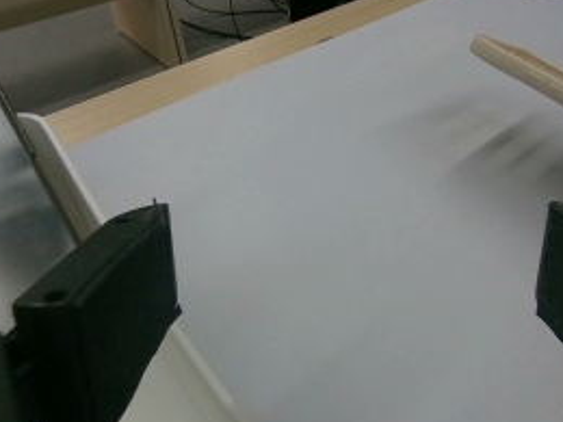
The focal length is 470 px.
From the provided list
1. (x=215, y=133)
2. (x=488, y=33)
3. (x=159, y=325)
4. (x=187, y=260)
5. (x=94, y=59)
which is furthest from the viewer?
(x=94, y=59)

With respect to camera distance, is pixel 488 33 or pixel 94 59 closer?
pixel 488 33

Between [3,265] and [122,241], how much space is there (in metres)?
0.18

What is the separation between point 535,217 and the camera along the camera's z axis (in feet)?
0.94

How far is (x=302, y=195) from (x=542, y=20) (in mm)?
379

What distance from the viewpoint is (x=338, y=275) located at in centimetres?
26.7

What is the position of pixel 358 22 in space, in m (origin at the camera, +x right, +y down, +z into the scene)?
(0.094, -0.231, 0.563)

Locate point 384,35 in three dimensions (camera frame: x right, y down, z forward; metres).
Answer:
(0.110, -0.187, 0.488)

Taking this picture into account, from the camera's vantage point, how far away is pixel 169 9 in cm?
166.6

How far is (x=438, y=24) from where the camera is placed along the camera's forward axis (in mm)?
498

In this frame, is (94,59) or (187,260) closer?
(187,260)

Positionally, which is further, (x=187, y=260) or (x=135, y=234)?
(x=187, y=260)

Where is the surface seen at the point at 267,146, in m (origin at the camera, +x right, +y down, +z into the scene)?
(-0.010, -0.050, 0.361)

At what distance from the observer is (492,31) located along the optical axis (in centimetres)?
47.7

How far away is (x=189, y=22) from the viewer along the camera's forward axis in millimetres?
2131

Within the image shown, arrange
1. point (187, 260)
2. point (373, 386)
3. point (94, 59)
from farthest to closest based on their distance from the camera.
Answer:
point (94, 59), point (187, 260), point (373, 386)

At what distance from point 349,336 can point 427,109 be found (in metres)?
0.23

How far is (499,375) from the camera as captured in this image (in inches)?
8.56

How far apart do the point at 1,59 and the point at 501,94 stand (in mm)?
2201

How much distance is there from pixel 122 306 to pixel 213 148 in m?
0.29

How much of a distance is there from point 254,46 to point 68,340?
0.51 meters

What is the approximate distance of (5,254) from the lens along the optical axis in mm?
231

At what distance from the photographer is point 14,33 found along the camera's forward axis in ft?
7.29
